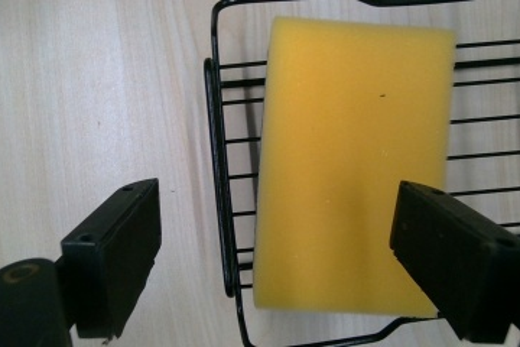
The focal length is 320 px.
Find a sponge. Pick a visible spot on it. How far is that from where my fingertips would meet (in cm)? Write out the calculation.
Where the fingertips would meet: at (269, 191), depth ≈ 11.2 cm
Sponge: at (351, 166), depth ≈ 11.6 cm
Forward = object depth − fingertip depth = 11.6 − 11.2 = 0.4 cm
Right of the fingertips ≈ 3.1 cm
Down from the fingertips ≈ -0.9 cm
Total distance = √(forward² + right² + down²) = √(0.4² + 3.1² + (-0.9)²) = 3.3 cm
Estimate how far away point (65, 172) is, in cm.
18.3
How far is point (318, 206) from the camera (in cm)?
11.7
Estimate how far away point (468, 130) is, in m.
0.187
